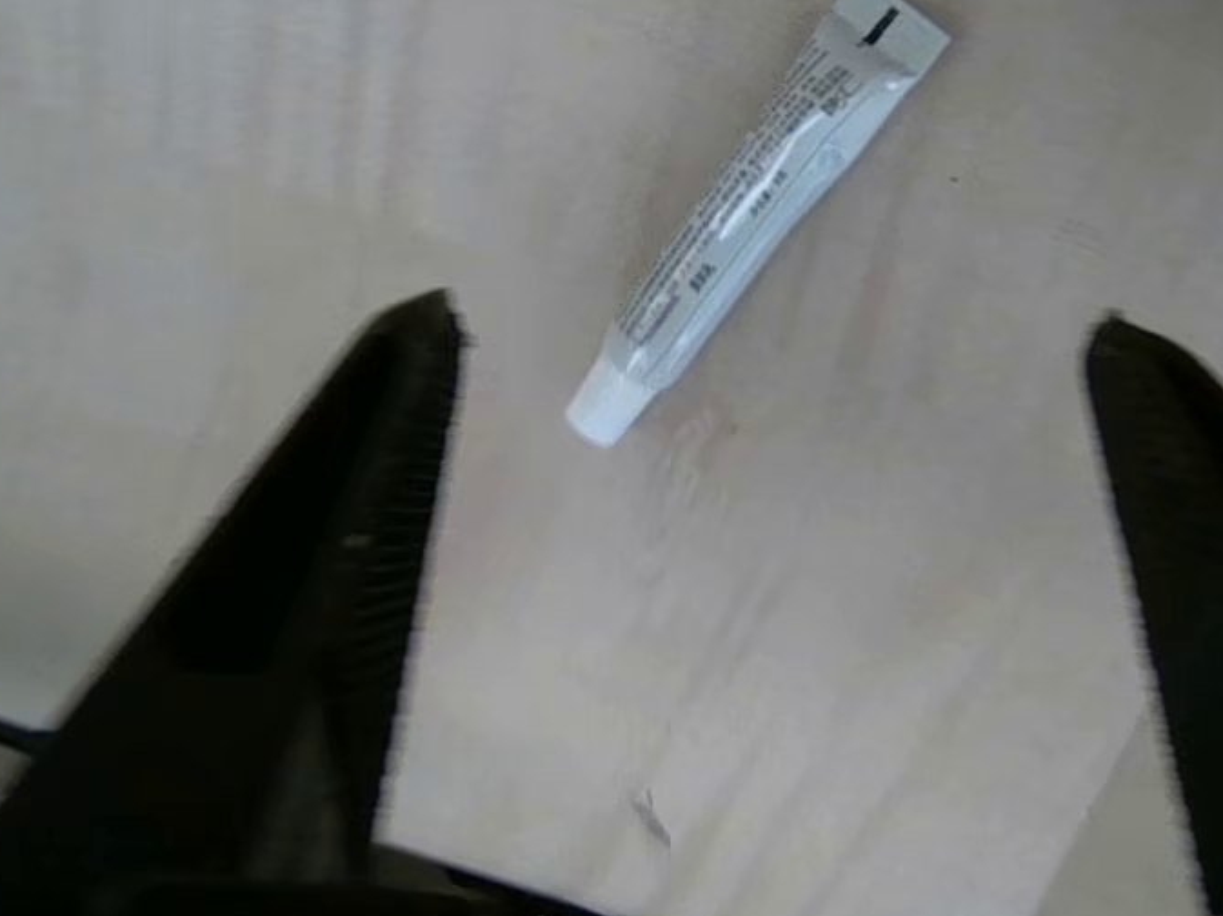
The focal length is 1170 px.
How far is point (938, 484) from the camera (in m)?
0.184
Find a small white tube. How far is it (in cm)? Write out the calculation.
Pixel: (876, 42)
Edge pixels: (570, 424), (907, 2)
Size in the image = √((907 - 570)² + (424 - 2)²) = 540 px
Real size ≈ 7.7 cm
Depth = focal length · real size / size in the image = 1170 · 7.7 / 540 = 16.7 cm
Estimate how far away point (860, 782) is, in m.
0.204
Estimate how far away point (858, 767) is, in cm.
20.3
